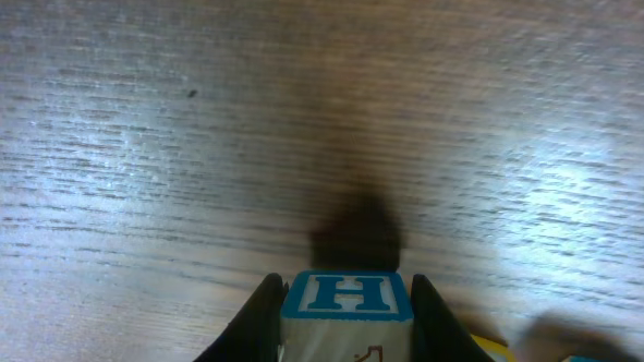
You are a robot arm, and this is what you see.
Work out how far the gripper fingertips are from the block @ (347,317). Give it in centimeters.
2.1 cm

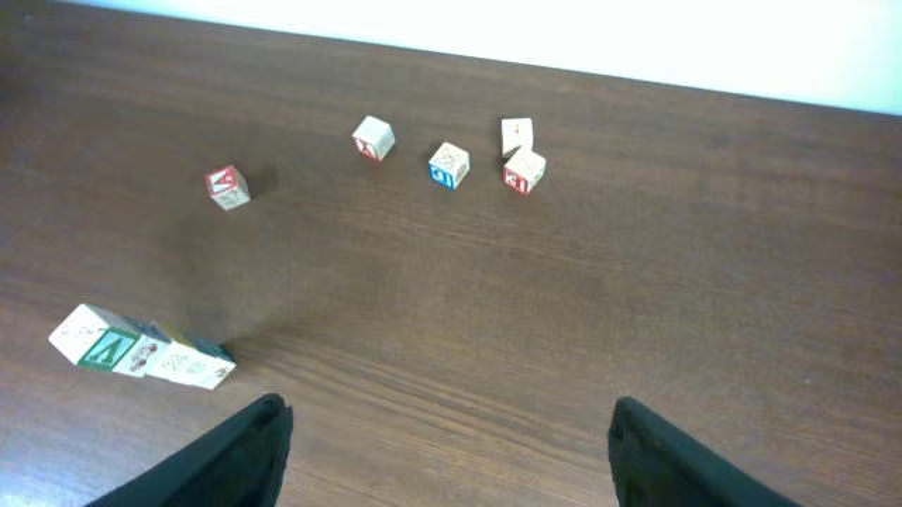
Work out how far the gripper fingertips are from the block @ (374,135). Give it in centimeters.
43.1 cm

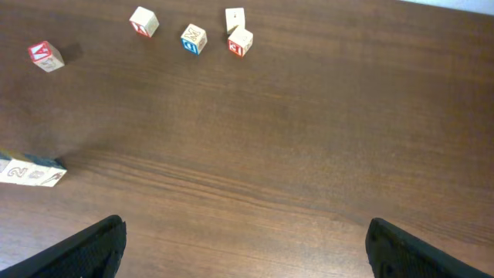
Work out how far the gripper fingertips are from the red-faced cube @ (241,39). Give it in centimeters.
36.8 cm

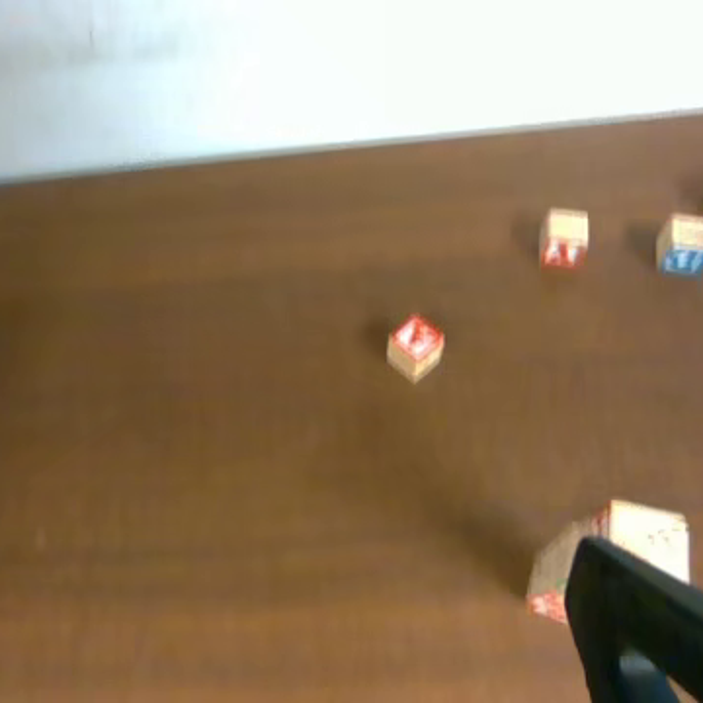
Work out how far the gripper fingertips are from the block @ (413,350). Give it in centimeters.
39.4 cm

